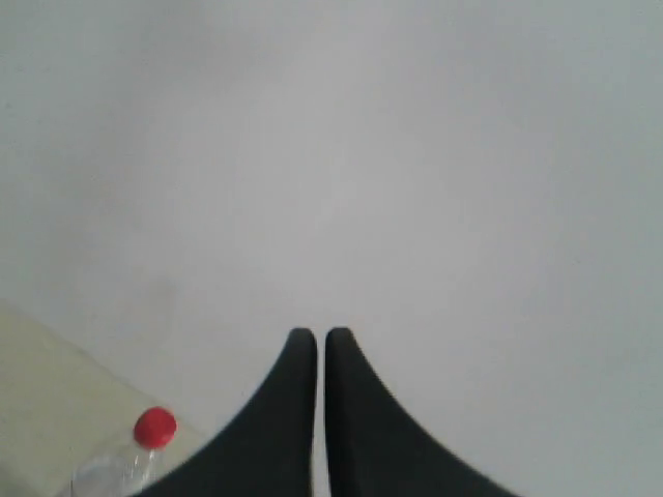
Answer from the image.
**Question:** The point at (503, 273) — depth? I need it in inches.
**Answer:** 20.3 inches

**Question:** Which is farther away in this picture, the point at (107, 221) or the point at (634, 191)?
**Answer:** the point at (107, 221)

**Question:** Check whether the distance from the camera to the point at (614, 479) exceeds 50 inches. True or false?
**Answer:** false

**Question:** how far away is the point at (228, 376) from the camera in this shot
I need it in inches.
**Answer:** 23.8 inches

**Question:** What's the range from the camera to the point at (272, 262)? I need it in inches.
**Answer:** 22.2 inches

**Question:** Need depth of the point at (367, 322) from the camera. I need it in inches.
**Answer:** 21.9 inches

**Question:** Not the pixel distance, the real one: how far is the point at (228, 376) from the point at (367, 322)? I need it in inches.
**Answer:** 7.2 inches

